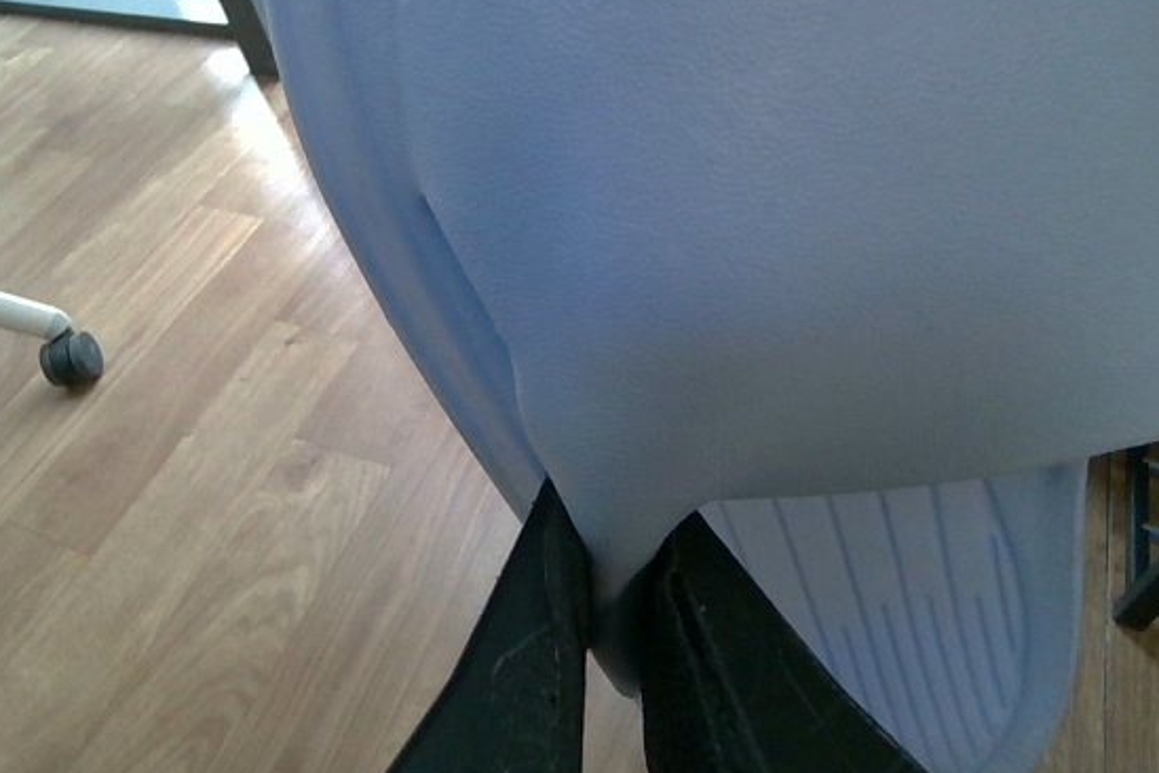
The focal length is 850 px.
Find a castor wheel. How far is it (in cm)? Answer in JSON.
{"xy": [70, 362], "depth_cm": 88.1}
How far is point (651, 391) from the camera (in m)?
0.077
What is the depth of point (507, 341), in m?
0.085
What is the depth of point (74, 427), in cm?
85.8
